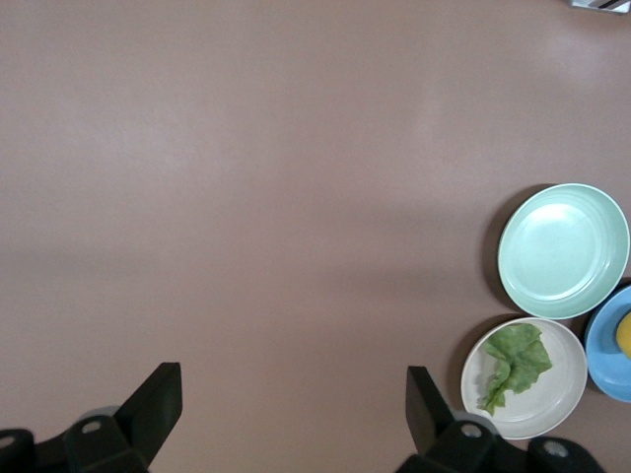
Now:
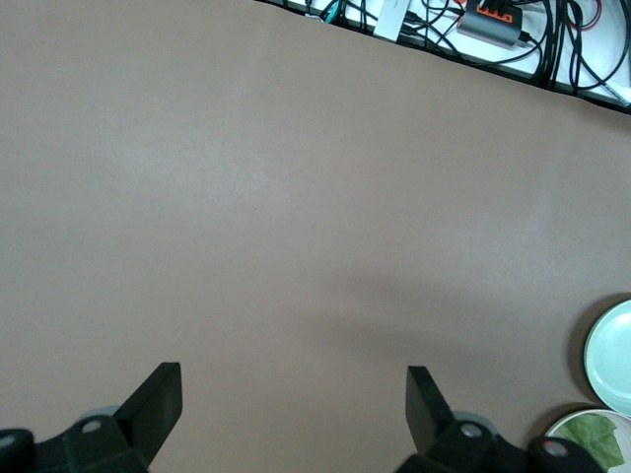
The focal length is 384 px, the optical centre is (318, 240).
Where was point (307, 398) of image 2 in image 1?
[200, 372]
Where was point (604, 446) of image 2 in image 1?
[531, 354]
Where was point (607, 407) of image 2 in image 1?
[527, 313]
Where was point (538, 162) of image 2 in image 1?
[415, 45]
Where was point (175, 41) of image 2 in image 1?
out of view
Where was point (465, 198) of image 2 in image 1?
[335, 107]
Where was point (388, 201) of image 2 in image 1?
[242, 128]
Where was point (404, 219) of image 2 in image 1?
[266, 146]
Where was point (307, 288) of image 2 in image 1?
[168, 250]
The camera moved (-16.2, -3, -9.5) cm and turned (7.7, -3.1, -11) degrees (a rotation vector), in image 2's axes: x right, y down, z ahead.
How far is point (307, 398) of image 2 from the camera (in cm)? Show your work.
Match in image 1: (200, 372)
Lens distortion: small
With the camera's turn undone = (200, 372) rotated by (-7.7, 3.1, 11) degrees = (188, 405)
Disparity in x = 188 - 307 = -119 px
Pixels from centre = 188 - 318 = -130 px
Depth = (focal length * move right - pixels from centre * move ahead) / disparity = (384 * (-16.2) - (-130) * (-9.5)) / (-119) = (-6220.8 - 1235) / (-119) = -7455.8 / (-119) = 62.7 cm
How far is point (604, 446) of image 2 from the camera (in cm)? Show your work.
Match in image 1: (531, 354)
Lens distortion: small
With the camera's turn undone = (531, 354) rotated by (-7.7, 3.1, 11) degrees = (539, 463)
Disparity in x = 539 - 604 = -65 px
Pixels from centre = 539 - 318 = 221 px
Depth = (focal length * move right - pixels from centre * move ahead) / disparity = (384 * (-16.2) - 221 * (-9.5)) / (-65) = (-6220.8 - (-2099.5)) / (-65) = -4121.3 / (-65) = 63.4 cm
